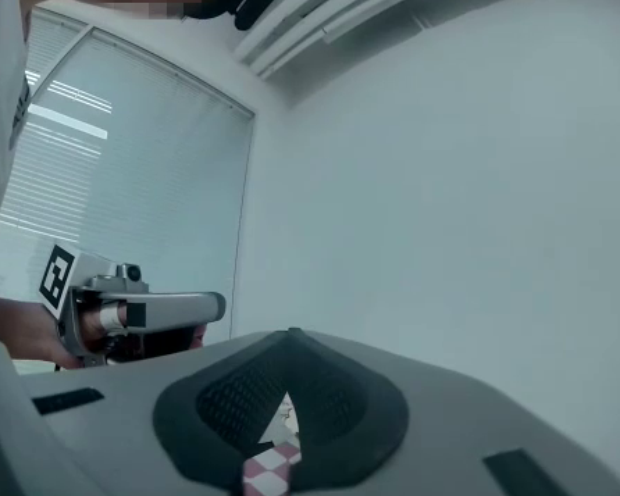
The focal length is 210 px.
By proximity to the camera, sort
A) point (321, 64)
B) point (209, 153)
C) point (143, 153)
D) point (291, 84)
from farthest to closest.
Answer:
point (291, 84), point (321, 64), point (209, 153), point (143, 153)

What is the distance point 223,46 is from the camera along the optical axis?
3.085 feet

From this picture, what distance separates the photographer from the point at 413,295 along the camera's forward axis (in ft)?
2.333

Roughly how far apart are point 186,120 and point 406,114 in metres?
1.042

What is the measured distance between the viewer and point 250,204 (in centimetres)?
104.4

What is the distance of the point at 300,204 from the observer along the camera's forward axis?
1116mm

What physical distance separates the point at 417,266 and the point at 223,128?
1.123 metres

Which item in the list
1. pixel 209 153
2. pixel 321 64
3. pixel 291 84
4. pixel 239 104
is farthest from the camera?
pixel 291 84

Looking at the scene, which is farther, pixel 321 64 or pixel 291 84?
pixel 291 84

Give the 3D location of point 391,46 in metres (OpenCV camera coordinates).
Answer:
(0.508, -1.142, 0.869)

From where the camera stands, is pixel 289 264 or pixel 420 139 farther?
pixel 289 264

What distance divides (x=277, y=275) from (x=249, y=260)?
0.617 feet

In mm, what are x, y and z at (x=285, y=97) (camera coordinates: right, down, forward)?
(-163, -1113, 1322)

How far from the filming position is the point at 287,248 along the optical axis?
44.04 inches

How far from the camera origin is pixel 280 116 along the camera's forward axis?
126.9 centimetres

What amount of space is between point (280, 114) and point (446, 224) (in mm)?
1239

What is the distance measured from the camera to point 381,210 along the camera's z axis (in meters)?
0.831

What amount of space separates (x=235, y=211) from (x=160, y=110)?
2.022ft

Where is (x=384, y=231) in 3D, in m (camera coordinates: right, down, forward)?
(0.294, -0.062, 0.814)

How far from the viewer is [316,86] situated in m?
1.198

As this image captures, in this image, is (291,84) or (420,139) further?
(291,84)

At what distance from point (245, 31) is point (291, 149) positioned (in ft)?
3.607

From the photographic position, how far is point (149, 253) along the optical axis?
0.677m
